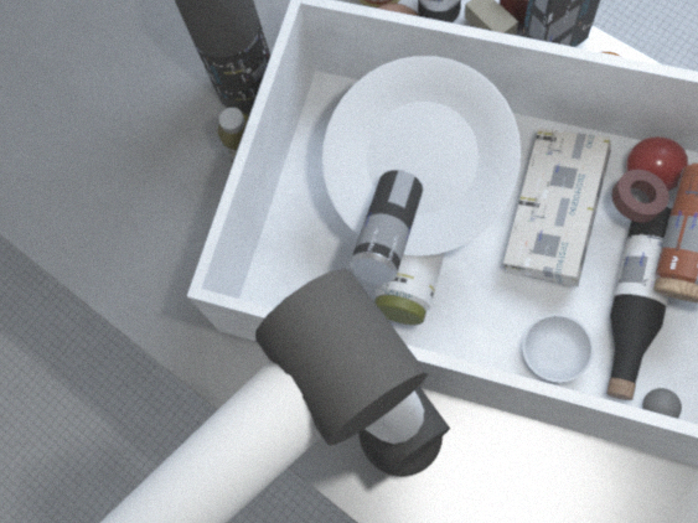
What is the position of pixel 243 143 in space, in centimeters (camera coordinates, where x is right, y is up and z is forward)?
(-12.3, 13.8, 106.9)

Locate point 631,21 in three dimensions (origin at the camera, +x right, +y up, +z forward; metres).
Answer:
(0.634, 0.539, 2.104)

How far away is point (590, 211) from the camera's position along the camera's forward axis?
1.126 m

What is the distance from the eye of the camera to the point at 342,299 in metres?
0.564

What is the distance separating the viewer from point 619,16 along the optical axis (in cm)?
211.1

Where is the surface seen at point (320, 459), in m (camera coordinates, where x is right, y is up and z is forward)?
(-0.035, -0.241, 1.122)

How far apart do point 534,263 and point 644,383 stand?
0.627ft

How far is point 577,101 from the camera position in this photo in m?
1.160

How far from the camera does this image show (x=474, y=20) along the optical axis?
1.268 meters

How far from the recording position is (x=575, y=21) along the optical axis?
1183 mm

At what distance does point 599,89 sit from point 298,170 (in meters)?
0.394

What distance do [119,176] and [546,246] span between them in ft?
1.896

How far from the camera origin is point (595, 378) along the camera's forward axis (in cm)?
112.3

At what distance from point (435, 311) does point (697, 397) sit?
32.0 centimetres

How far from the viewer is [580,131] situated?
122.0 cm

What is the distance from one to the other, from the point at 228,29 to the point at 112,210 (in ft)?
1.058

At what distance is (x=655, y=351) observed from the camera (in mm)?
1128
